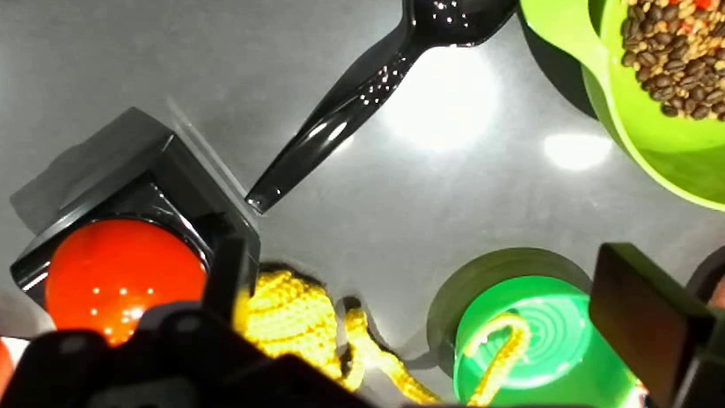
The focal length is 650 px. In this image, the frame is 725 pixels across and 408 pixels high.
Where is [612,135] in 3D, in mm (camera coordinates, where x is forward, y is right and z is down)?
(345, 128, -35)

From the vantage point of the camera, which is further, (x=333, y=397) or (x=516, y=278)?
(x=516, y=278)

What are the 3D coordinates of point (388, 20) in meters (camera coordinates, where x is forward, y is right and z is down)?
(0.385, 0.015, -0.109)

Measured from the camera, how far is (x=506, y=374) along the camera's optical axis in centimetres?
44.4

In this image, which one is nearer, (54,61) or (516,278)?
(54,61)

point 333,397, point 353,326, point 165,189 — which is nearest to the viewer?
point 333,397

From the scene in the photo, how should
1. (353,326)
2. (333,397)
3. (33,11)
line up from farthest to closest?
(353,326)
(33,11)
(333,397)

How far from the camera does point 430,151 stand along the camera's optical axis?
1.373ft

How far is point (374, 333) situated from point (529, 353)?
0.361 ft

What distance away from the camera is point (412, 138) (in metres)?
0.414

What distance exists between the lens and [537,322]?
46.3 centimetres

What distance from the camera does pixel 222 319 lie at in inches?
4.53

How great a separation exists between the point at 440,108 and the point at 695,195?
147mm

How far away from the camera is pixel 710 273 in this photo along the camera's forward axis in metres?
0.471

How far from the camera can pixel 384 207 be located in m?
0.432

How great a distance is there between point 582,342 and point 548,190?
118 millimetres

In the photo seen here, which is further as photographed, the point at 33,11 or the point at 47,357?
the point at 33,11

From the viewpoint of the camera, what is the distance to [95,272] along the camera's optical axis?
31.7 centimetres

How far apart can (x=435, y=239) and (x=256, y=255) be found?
122 mm

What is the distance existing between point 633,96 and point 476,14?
109mm

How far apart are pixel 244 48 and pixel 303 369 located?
319mm

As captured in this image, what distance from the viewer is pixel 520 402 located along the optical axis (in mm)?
481

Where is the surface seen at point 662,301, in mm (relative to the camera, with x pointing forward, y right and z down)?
(138, 61, 20)
